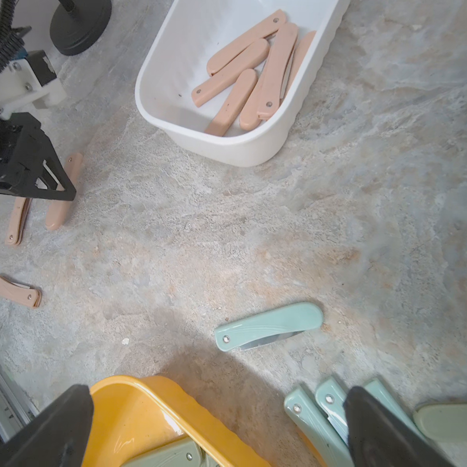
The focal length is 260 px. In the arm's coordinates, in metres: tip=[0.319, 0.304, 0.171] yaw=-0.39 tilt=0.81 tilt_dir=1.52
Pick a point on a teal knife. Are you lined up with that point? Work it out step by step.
Teal knife: pixel (284, 322)
Going straight down, the gripper lands at: (275, 355)
Offset right in the image ~ 0.011 m
Offset up in the image ~ 0.027 m
Image right, in the arm's axes = (cos(yaw), sin(yaw)) = (cos(-0.39), sin(-0.39)) = (0.925, -0.380)
Image up, in the arm's axes = (-sin(yaw), cos(yaw)) = (0.380, 0.925)
Move = offset right * image right + offset up * image up = 0.011 * (0.925, -0.380) + 0.027 * (0.380, 0.925) = (0.020, 0.021) m
New position = tip + move = (0.319, 0.304) + (0.020, 0.021) = (0.339, 0.325) m
Length of the move = sqrt(0.020**2 + 0.021**2) = 0.029 m
Lined up (within 0.02 m)? 0.029 >= 0.02, so no
